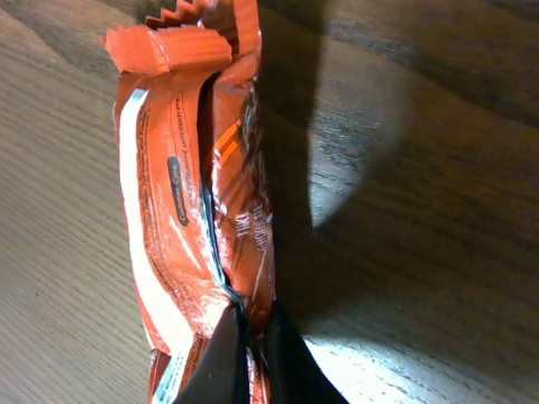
Prompt: Work out how far the gripper fingertips are from the packet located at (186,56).
A: 14.3 centimetres
B: 6.9 centimetres
Response: B: 6.9 centimetres

